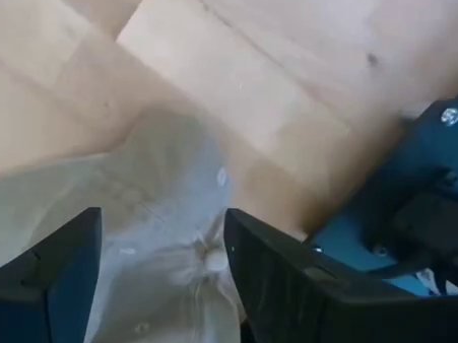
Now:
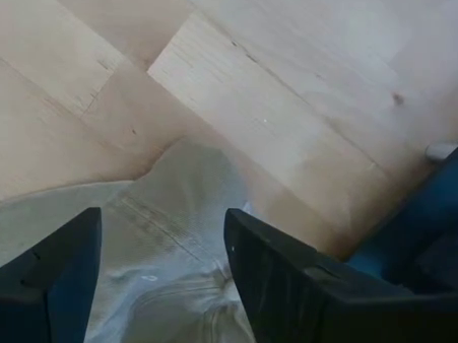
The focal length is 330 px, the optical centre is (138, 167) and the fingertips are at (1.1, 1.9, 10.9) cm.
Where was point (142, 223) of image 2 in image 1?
[115, 194]
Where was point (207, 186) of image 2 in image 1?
[182, 156]
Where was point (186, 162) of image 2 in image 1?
[162, 134]
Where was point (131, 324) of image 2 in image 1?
[111, 299]
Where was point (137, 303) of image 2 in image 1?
[116, 277]
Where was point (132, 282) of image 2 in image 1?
[110, 256]
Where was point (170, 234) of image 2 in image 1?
[144, 204]
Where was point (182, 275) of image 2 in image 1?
[161, 247]
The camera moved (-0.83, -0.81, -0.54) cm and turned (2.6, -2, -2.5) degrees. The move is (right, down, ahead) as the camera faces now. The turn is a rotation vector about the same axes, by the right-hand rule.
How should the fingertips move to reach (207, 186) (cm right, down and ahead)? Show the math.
In image 1: (182, 156)
Lens distortion: small
With the camera's turn undone = (182, 156) rotated by (-2.6, 2, 2.5) degrees = (194, 173)
Parallax in x = 194 - 207 = -13 px
Pixels from centre = 194 - 138 = 56 px
Depth = (focal length * move right - pixels from centre * move ahead) / parallax = (330 * (-0.83) - 56 * (-0.54)) / (-13) = (-273.9 - (-30.24)) / (-13) = -243.66 / (-13) = 18.7 cm
Right of the camera = (x - centre x) * depth / focal length = (207 - 138) * 18.7 / 330 = 3.9 cm
Down from the camera = (y - centre y) * depth / focal length = (186 - 167) * 18.7 / 330 = 1.1 cm
Offset = (right, down, depth) - fingertips = (3.9, 1.1, 18.7) - (1.1, 1.9, 10.9) = (2.8, -0.8, 7.8) cm
Between the fingers? no
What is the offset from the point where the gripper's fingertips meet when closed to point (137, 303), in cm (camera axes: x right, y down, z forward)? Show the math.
In image 1: (116, 277)
Lens distortion: small
With the camera's turn undone = (116, 277) rotated by (-2.6, 2, 2.5) degrees = (122, 293)
Parallax in x = 122 - 137 = -15 px
Pixels from centre = 122 - 138 = -16 px
Depth = (focal length * move right - pixels from centre * move ahead) / parallax = (330 * (-0.83) - (-16) * (-0.54)) / (-15) = (-273.9 - 8.64) / (-15) = -282.54 / (-15) = 18.8 cm
Right of the camera = (x - centre x) * depth / focal length = (137 - 138) * 18.8 / 330 = -0.1 cm
Down from the camera = (y - centre y) * depth / focal length = (303 - 167) * 18.8 / 330 = 7.7 cm
Offset = (right, down, depth) - fingertips = (-0.1, 7.7, 18.8) - (1.1, 1.9, 10.9) = (-1.2, 5.8, 7.9) cm
Between the fingers? no
